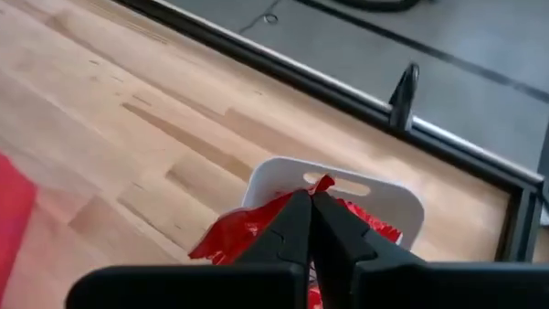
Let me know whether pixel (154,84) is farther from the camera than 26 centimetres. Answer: yes
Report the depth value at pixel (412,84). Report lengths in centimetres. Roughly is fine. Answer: Looks like 32 centimetres.
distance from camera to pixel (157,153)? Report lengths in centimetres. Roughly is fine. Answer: It's 34 centimetres away.
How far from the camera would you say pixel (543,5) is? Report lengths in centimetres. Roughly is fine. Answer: 171 centimetres from the camera.
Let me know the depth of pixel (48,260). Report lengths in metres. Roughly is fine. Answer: Pixel (48,260) sits about 0.28 metres away.
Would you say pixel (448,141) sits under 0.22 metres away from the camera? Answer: no
